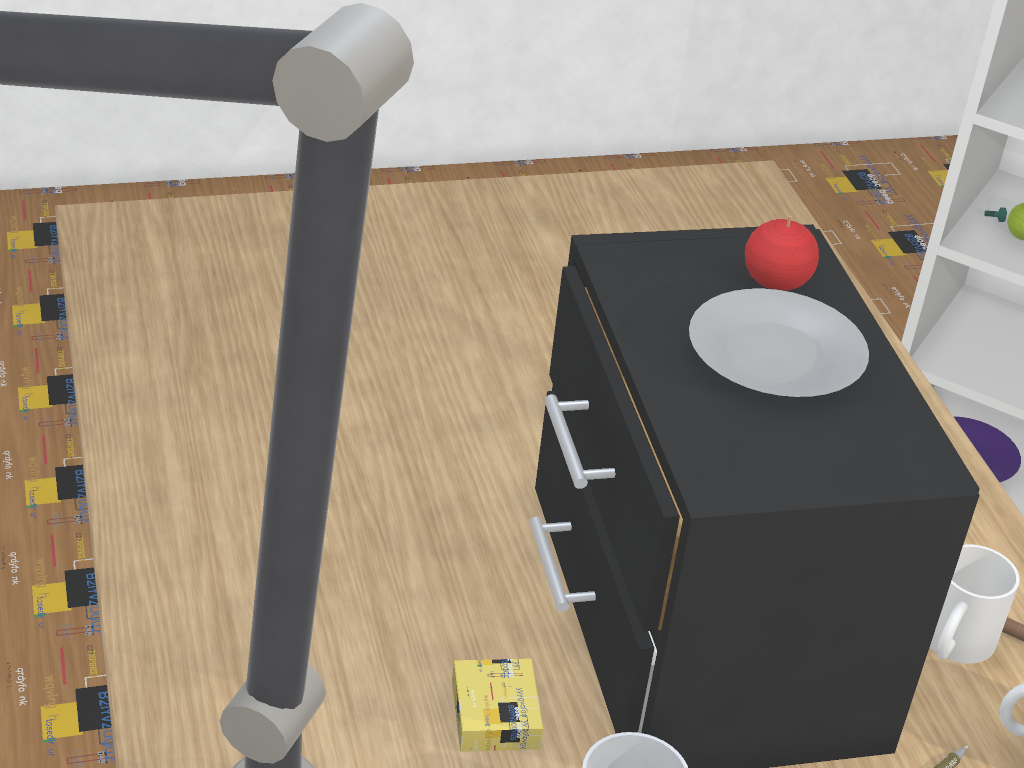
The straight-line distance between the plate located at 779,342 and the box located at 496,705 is 0.38 metres.
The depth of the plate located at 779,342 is 1.47 metres.
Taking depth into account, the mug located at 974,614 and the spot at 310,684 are 0.61 metres apart.
